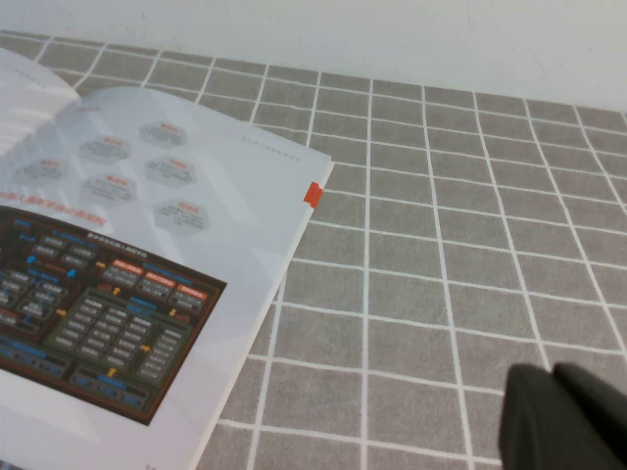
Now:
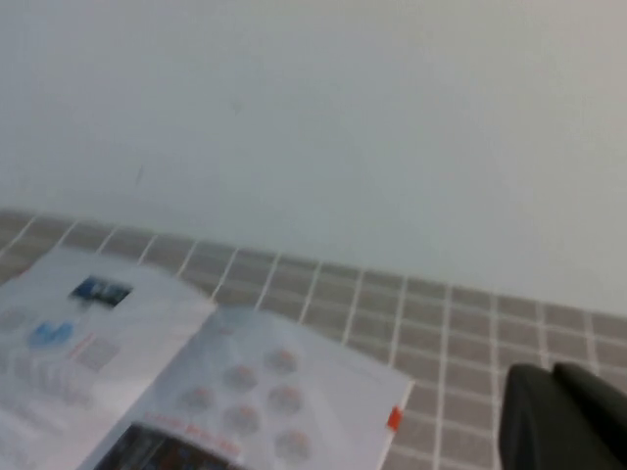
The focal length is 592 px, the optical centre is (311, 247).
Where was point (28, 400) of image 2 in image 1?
out of view
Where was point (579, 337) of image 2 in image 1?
[520, 125]
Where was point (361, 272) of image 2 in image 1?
[267, 67]
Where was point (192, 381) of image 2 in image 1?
[37, 151]
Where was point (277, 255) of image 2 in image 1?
[159, 47]
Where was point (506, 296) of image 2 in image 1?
[437, 90]
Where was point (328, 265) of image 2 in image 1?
[225, 60]
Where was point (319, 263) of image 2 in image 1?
[214, 58]
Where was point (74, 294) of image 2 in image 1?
out of view
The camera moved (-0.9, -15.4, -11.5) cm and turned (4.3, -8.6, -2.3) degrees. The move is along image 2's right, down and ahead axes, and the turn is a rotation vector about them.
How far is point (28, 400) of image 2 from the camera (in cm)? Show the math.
In image 1: out of view, so can't triangulate
Depth ≈ 48.7 cm
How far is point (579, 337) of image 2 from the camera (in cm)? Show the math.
In image 1: (520, 125)
Lens distortion: small
Corrected for the turn = (520, 125) rotated by (-4.3, 8.6, 2.3) degrees = (627, 175)
Disparity in y = 175 − 337 = -162 px
Pixels from centre = 175 − 247 = -72 px
Depth = (focal length × move down − pixels from centre × move ahead) ÷ disparity = (592 × (-15.4) − (-72) × (-11.5)) ÷ (-162) = (-9116.8 − 828) ÷ (-162) = -9944.8 ÷ (-162) = 61.4 cm
